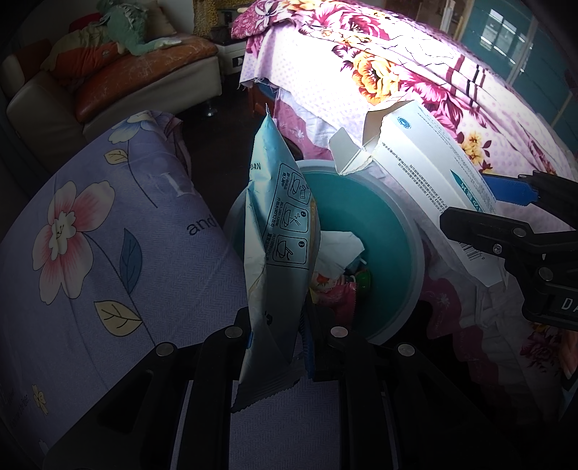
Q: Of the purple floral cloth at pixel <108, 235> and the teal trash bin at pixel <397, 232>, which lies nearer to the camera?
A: Looking at the purple floral cloth at pixel <108, 235> and the teal trash bin at pixel <397, 232>, the camera sits closer to the purple floral cloth.
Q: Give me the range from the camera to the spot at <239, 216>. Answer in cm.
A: Seen from the camera, the spot at <239, 216> lies at a depth of 24.0 centimetres.
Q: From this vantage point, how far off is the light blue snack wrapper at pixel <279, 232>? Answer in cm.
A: The distance from the camera to the light blue snack wrapper at pixel <279, 232> comes out to 9.4 centimetres.
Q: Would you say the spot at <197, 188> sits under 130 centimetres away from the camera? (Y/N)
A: Y.
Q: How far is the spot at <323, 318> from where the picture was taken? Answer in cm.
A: The distance between the lens and the spot at <323, 318> is 8.8 centimetres.
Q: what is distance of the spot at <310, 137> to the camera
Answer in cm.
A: From the lens, the spot at <310, 137> is about 48.6 centimetres away.
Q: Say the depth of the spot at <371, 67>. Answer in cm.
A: The z-distance from the camera to the spot at <371, 67> is 27.0 centimetres.
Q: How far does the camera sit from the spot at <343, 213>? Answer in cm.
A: The estimated depth of the spot at <343, 213> from the camera is 34.1 centimetres.
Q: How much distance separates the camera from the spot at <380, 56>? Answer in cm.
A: Along the camera's viewing axis, the spot at <380, 56> is 24.9 centimetres out.
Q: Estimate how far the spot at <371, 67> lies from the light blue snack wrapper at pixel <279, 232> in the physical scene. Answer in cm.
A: The 3D distance between the light blue snack wrapper at pixel <279, 232> and the spot at <371, 67> comes to 36.3 centimetres.
